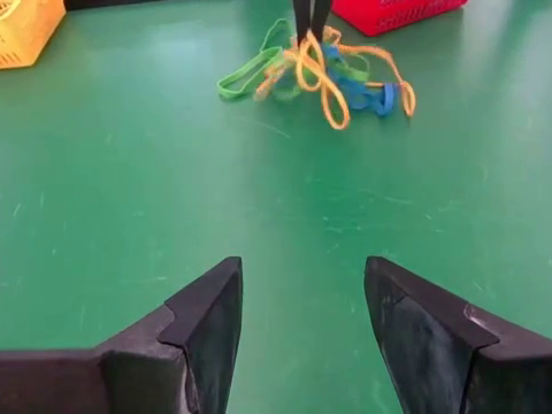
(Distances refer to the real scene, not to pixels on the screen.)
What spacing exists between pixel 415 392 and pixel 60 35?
516 mm

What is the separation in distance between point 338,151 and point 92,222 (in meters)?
0.18

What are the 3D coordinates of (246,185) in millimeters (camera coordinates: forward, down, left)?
(268, -15, 21)

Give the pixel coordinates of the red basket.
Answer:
[392,12]

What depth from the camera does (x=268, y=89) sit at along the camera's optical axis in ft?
1.07

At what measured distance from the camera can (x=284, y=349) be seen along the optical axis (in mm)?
195

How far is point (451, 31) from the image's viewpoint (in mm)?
376

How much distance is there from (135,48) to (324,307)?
348mm

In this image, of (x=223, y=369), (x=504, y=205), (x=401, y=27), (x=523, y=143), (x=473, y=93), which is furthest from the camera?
(x=401, y=27)

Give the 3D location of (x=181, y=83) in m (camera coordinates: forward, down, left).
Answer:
(0.354, -0.118, 0.091)

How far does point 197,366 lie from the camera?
63 mm

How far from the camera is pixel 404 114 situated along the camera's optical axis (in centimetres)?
30.3

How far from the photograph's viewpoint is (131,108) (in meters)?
0.34

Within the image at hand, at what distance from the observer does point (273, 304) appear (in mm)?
211

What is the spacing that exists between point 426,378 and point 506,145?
0.26m

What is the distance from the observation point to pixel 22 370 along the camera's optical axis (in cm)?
3.5

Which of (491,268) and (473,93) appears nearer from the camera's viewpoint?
(491,268)

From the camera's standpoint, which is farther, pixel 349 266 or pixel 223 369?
pixel 349 266
